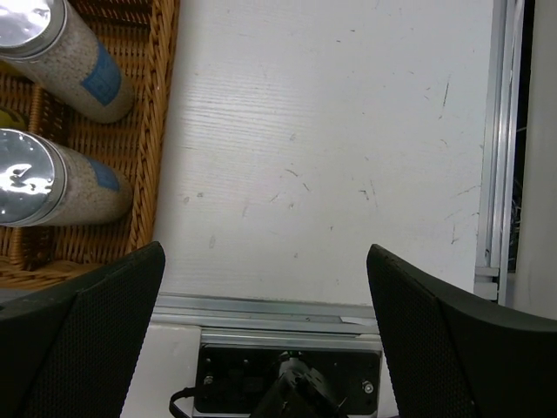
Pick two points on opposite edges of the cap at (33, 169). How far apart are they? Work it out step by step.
Real size ~ 5.2 cm
Endpoints: (33, 135), (33, 224)
Size in the image = 224 - 135 = 89 px
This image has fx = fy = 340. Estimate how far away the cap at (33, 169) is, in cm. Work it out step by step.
Depth = focal length * real size / size in the image = 340 * 5.2 / 89 = 19.9 cm
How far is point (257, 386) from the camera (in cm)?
36.4
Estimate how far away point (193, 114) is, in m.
0.362
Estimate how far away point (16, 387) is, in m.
0.068
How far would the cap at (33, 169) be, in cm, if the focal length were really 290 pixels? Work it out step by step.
Depth = focal length * real size / size in the image = 290 * 5.2 / 89 = 16.9 cm
